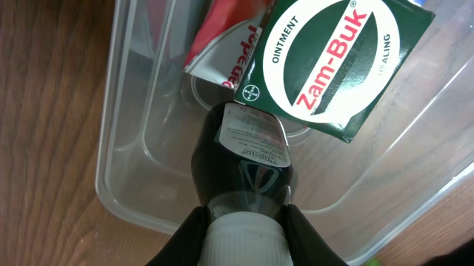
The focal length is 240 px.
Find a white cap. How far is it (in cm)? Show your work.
Position in the image: (246, 242)
Edge pixels: (205, 239), (285, 239)
Size in the image = 285 - 205 = 80 px
Actual size ~ 2.6 cm
Depth = focal length * actual size / size in the image = 240 * 2.6 / 80 = 7.8 cm
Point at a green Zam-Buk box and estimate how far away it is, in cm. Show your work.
Position in the image: (336, 43)
Edge pixels: (264, 27), (390, 79)
Size in the image = sqrt((390 - 264)**2 + (79 - 27)**2) = 136 px
Actual size ~ 5.9 cm
Depth = focal length * actual size / size in the image = 240 * 5.9 / 136 = 10.4 cm
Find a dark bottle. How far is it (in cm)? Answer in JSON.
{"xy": [241, 162], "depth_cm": 9.9}
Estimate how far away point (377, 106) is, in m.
0.183
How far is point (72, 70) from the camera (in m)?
0.175
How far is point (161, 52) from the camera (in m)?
0.166
